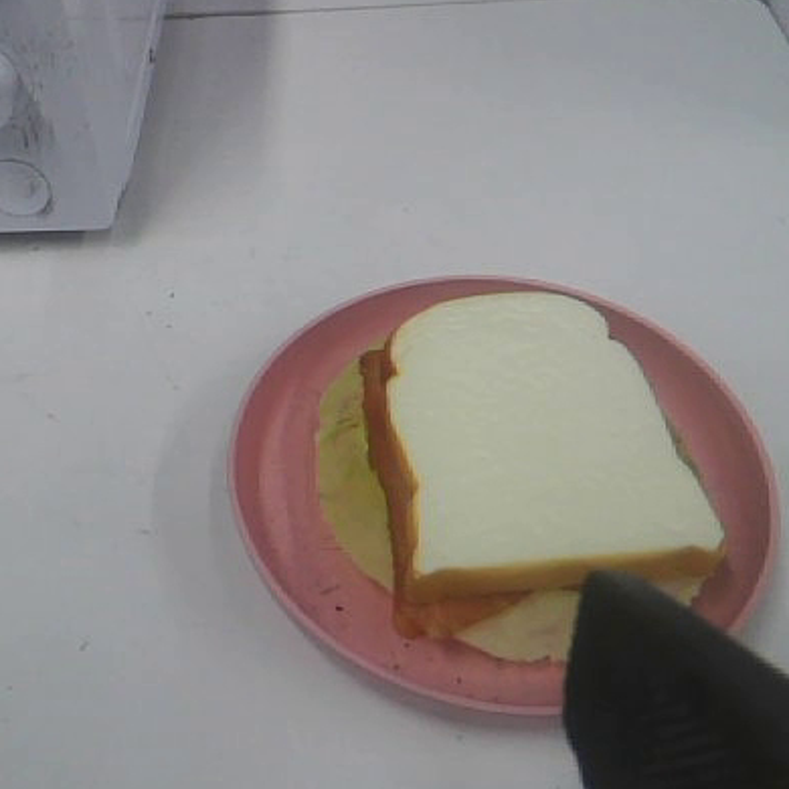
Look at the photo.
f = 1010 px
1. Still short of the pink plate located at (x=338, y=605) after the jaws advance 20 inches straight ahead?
no
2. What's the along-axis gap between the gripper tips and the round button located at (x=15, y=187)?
41.3 centimetres
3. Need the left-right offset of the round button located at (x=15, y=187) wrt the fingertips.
11.2 centimetres left
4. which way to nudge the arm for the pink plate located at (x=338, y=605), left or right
right
